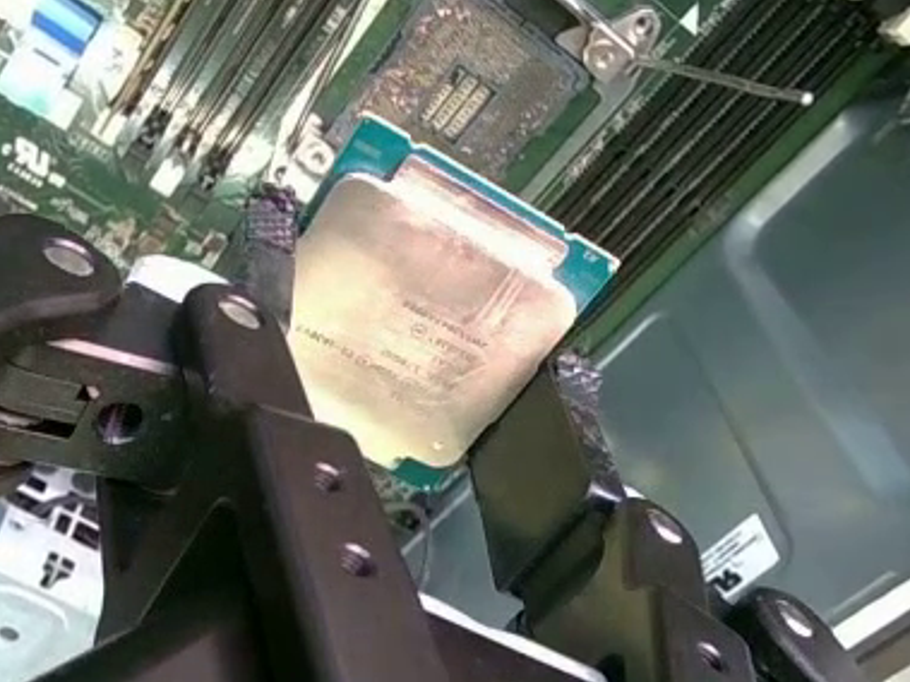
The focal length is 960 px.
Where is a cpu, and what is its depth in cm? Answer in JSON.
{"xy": [428, 322], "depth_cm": 14.3}
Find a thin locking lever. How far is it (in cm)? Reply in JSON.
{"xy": [731, 80], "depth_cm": 26.6}
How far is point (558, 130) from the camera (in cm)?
27.6
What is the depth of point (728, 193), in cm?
28.5
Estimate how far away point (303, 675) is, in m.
0.067
